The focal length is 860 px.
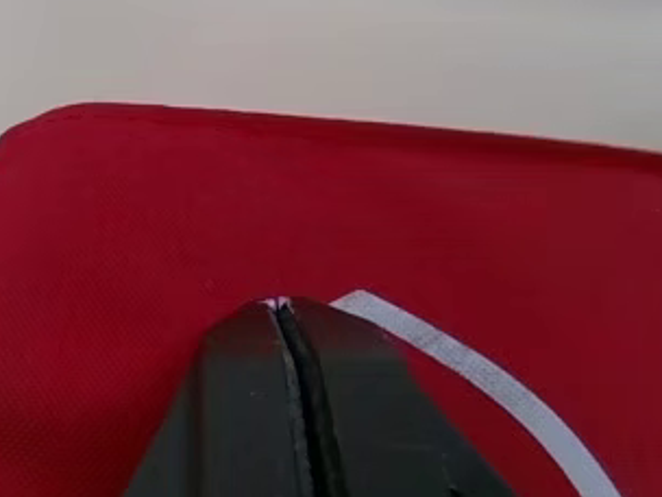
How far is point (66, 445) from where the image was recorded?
9.2 cm

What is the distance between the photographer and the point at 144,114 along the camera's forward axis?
131 millimetres

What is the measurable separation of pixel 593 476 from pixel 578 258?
0.116ft

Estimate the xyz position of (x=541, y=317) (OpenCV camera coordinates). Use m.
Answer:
(0.028, 0.009, 0.121)

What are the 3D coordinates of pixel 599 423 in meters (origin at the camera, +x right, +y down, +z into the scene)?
(0.032, 0.021, 0.111)

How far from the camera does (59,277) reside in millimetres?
106

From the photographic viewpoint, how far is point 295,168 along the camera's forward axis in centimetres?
12.9

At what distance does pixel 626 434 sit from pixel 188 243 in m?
0.059

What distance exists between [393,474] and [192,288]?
0.052m

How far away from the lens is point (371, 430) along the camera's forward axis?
6.9 cm

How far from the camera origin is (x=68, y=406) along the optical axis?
9.5 centimetres

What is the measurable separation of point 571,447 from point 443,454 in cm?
4.4

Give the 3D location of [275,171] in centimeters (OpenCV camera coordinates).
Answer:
(-0.8, -1.1, 12.8)

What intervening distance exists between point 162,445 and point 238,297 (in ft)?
0.141

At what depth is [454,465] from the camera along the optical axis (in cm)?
6.8

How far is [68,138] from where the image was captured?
123 millimetres

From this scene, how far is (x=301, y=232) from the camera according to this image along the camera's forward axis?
0.121 m
